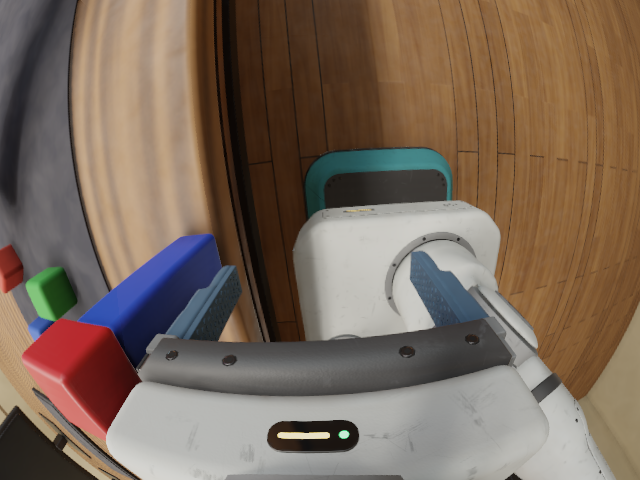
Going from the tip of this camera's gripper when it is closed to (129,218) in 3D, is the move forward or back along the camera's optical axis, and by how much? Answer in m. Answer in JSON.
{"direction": "forward", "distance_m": 0.036}

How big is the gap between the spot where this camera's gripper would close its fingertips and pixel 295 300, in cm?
97.6

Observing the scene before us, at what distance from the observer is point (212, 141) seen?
19.5 cm

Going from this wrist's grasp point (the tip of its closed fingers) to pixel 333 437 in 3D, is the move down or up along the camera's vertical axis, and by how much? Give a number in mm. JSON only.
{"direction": "down", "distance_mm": 19}

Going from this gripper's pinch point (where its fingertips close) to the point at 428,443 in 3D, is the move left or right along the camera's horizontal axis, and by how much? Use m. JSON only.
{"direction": "right", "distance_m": 0.019}

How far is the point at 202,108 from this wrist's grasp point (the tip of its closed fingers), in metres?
0.16

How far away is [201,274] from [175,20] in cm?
21.1

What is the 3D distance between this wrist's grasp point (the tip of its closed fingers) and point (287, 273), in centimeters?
91.2

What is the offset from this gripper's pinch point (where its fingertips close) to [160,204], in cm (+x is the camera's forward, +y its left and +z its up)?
(3.1, 13.9, 5.1)

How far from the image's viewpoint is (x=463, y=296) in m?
0.10

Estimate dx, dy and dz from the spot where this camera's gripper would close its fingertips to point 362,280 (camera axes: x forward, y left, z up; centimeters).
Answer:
(23.0, -6.2, -4.1)

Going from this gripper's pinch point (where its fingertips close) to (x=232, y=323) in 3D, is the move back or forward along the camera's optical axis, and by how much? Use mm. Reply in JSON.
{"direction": "forward", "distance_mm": 72}

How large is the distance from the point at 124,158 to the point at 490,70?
1189 mm

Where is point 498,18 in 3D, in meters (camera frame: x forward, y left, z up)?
(0.636, -0.760, 0.943)

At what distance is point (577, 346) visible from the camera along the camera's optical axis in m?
1.30

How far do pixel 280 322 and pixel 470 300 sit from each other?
3.714 ft

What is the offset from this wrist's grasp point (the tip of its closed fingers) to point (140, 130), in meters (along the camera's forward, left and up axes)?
(0.008, 0.154, 0.113)

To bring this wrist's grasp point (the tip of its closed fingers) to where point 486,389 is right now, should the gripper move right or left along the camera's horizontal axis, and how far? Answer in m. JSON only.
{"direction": "right", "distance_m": 0.037}

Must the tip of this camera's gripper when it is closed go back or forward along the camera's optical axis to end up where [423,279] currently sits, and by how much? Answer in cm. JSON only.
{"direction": "back", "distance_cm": 2.9}

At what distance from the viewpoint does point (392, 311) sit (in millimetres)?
413
